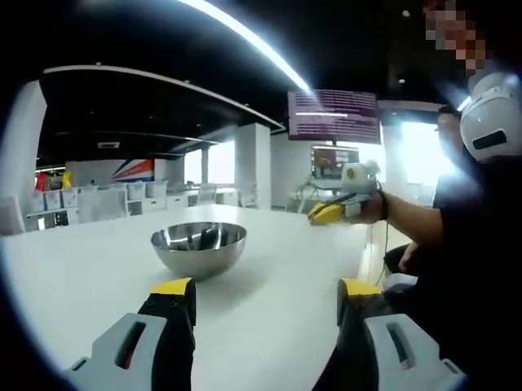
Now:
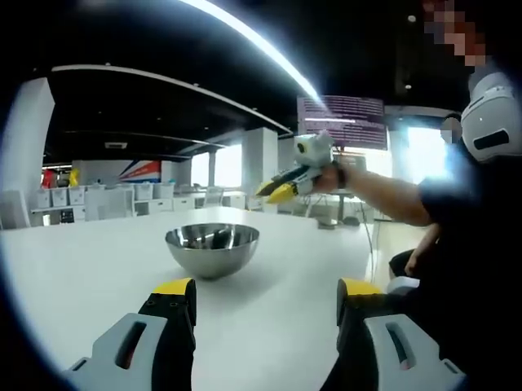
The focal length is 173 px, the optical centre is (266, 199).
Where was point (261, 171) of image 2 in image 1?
[254, 167]
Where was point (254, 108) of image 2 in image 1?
[245, 104]
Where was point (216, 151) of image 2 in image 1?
[209, 148]
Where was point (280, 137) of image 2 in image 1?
[272, 132]
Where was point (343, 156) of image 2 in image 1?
[336, 151]
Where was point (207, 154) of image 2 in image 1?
[200, 151]
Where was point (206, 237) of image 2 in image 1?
[193, 237]
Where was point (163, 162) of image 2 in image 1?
[156, 160]
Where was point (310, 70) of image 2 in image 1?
[302, 65]
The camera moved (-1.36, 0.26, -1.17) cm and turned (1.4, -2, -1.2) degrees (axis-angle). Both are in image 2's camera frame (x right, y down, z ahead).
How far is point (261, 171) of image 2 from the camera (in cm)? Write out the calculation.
Match in image 1: (254, 167)
Lens distortion: small
Without the rotation = (254, 167) rotated by (-1.4, 2, 1.2) degrees = (261, 171)
Shift in x = 261 - 261 = 0 px, too small to triangulate
Depth ≈ 454.7 cm
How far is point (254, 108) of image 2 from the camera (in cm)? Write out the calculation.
Match in image 1: (245, 104)
Lens distortion: too large to triangulate
Depth ≈ 361.0 cm
